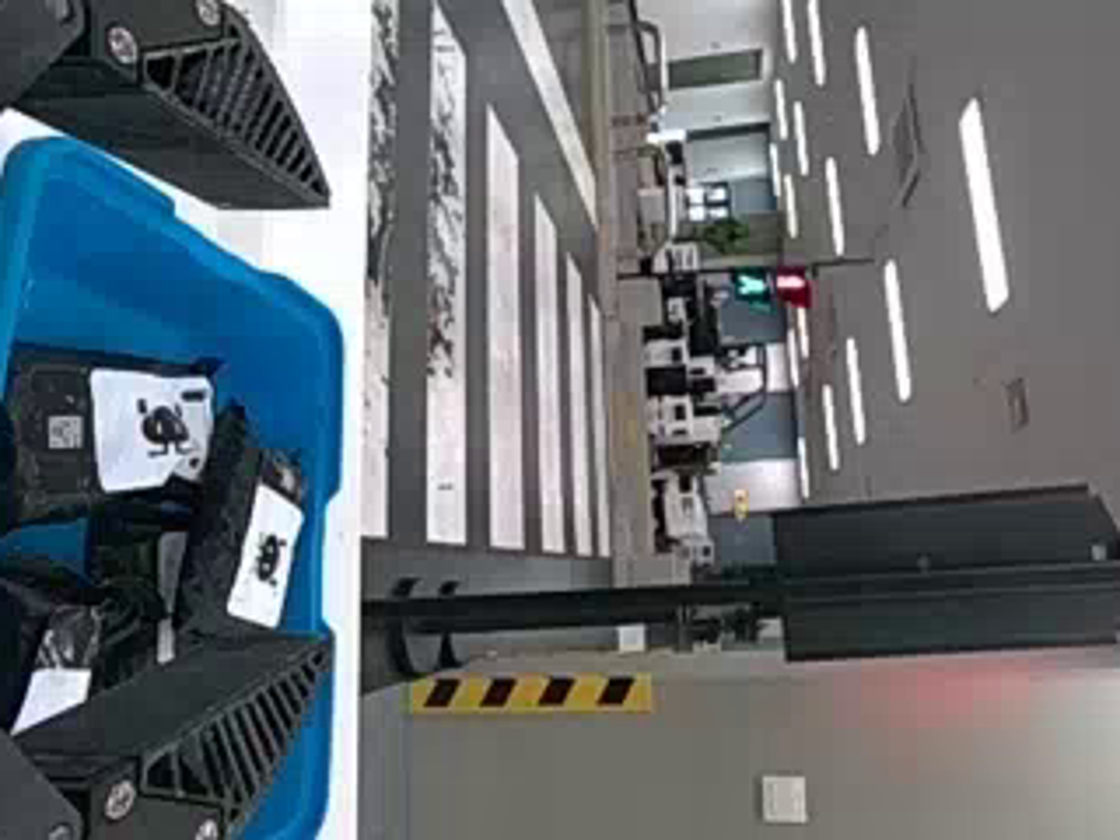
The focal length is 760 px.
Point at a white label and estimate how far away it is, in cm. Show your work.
Position in the image: (155, 411)
Edges: (96, 432), (208, 432)
Size in the image = 208 - 96 = 112 px
True size: about 5.3 cm
Distance = focal length * true size / size in the image = 760 * 5.3 / 112 = 36.0 cm
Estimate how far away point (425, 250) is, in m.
2.89
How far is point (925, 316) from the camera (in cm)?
583.4
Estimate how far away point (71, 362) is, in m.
0.34
